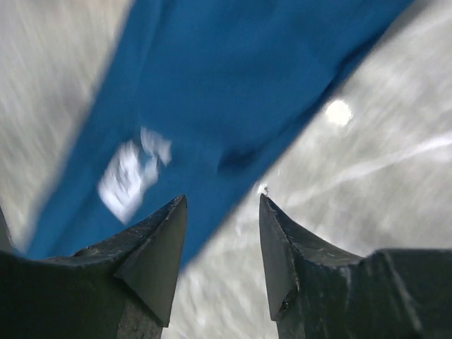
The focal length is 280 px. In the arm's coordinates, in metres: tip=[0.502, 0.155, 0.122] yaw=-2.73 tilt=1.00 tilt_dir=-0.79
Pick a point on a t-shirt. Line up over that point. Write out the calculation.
T-shirt: pixel (233, 92)
Spot straight below the gripper: (284, 192)
Gap right in the picture ≈ -0.040 m
Gap up in the picture ≈ 0.086 m
Picture right, in the arm's axes = (cos(yaw), sin(yaw)) = (cos(-2.73), sin(-2.73)) = (-0.916, -0.400)
Picture up, in the arm's axes = (-sin(yaw), cos(yaw)) = (0.400, -0.916)
Move = gap right · picture right + gap up · picture up = -0.040 · (-0.916, -0.400) + 0.086 · (0.400, -0.916) = (0.071, -0.063) m
Target = tip + move = (0.502, 0.155) + (0.071, -0.063) = (0.573, 0.092) m
Distance to move = √(0.071² + (-0.063)²) = 0.095 m
Lined up already (within 0.02 m)? 0.095 ≥ 0.02, so no
